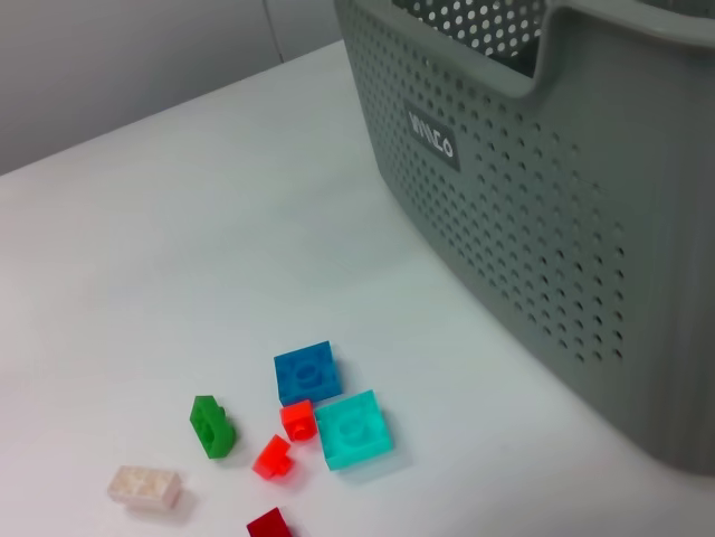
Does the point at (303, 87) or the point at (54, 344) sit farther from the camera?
the point at (303, 87)
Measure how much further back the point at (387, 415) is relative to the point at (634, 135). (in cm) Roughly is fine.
14 centimeters
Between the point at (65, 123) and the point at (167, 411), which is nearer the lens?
the point at (167, 411)
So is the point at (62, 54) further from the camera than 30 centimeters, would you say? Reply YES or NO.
YES
